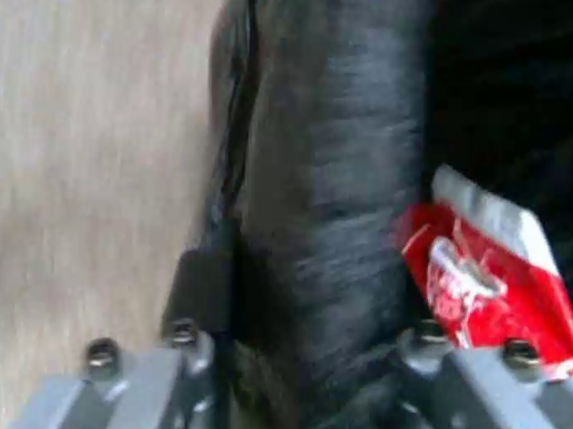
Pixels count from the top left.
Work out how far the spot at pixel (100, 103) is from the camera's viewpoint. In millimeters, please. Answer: 307
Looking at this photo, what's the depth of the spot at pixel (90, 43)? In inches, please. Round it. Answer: 12
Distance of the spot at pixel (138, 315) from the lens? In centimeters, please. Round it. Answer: 30
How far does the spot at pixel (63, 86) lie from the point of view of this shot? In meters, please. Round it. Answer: 0.30
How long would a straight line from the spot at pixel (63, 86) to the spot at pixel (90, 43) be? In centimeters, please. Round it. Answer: 3
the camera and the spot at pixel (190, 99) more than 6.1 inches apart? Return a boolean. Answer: True
